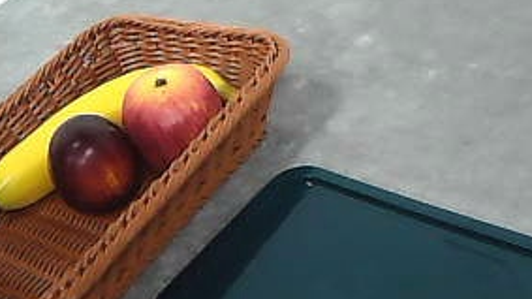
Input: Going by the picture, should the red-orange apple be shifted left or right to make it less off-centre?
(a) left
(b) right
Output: (b) right
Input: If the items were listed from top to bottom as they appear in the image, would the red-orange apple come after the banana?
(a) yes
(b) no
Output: (b) no
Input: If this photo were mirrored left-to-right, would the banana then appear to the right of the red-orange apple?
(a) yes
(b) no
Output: (a) yes
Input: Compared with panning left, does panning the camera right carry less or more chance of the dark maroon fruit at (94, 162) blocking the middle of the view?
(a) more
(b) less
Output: (b) less
